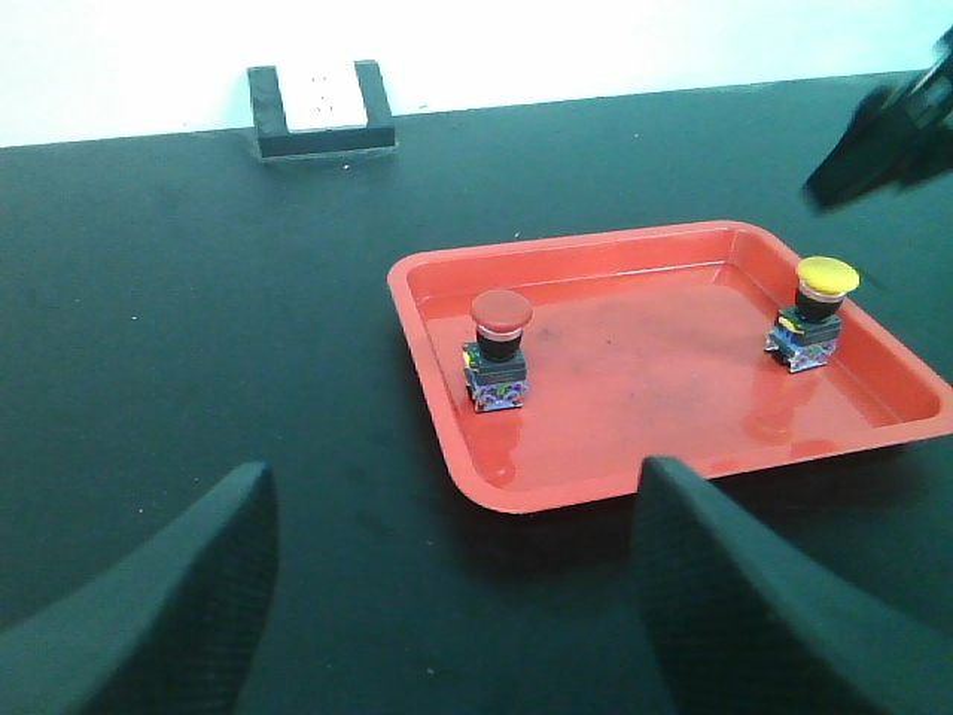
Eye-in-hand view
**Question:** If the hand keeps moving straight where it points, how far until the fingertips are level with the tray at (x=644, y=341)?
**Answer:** 40.2 centimeters or so.

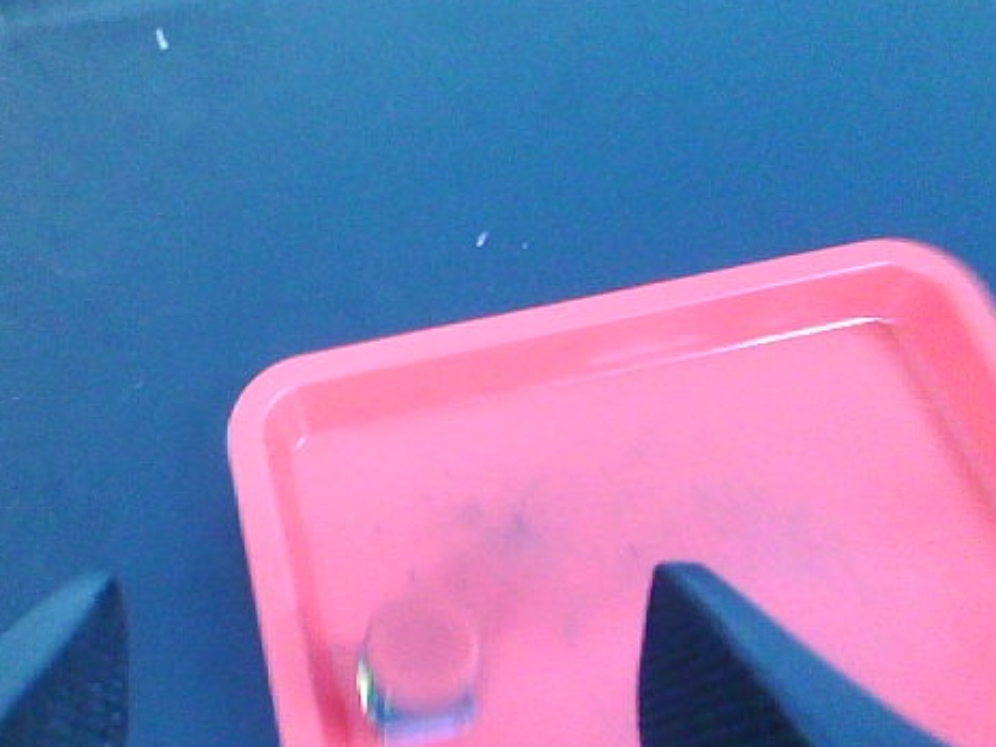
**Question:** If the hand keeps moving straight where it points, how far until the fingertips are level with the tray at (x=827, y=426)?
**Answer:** 33.1 centimeters or so.

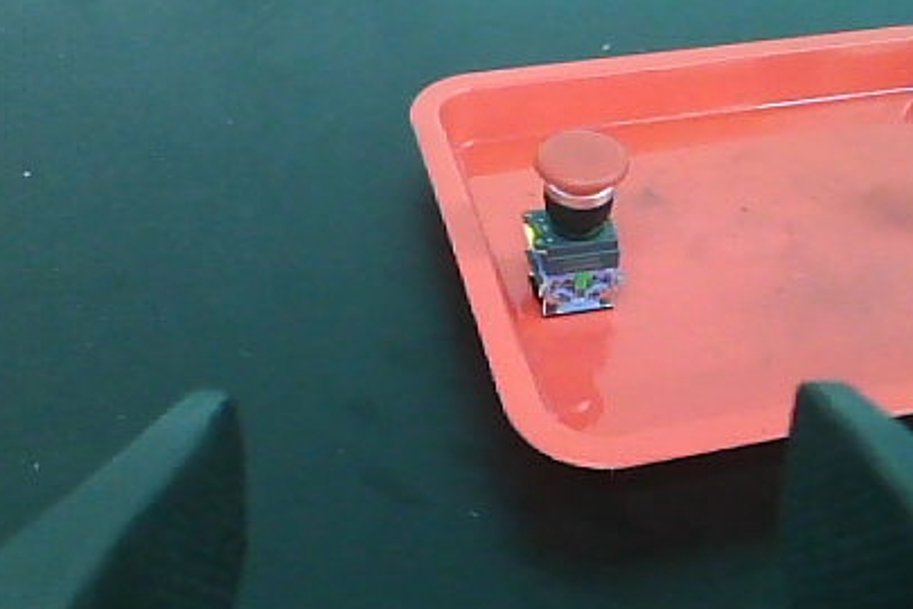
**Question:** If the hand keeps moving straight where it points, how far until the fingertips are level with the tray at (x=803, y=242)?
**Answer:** 37.7 centimeters or so.

